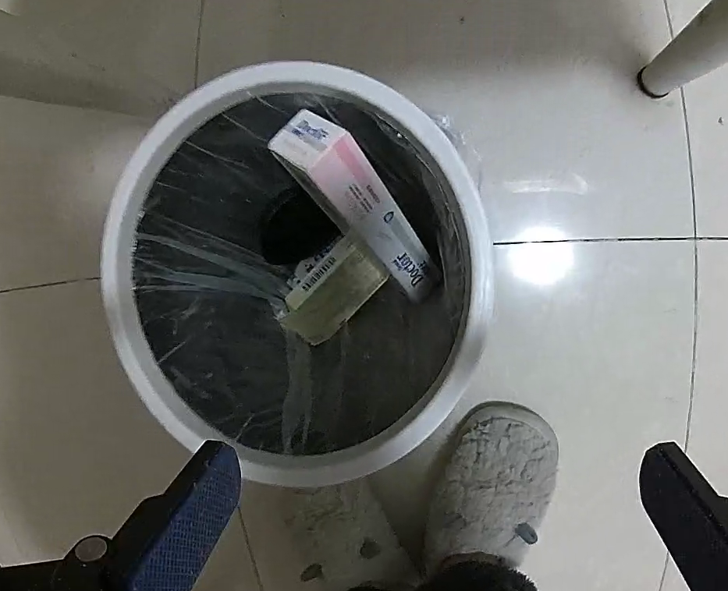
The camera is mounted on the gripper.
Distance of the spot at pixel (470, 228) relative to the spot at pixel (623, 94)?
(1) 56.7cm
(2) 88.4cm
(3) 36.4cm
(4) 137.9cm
3
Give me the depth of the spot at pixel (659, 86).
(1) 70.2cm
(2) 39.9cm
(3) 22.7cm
2
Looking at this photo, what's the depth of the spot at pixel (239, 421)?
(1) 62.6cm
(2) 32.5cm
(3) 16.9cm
2
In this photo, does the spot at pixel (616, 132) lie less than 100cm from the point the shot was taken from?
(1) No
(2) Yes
2
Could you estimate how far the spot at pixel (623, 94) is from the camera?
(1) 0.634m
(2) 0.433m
2
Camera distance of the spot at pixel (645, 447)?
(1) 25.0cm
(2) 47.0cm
2
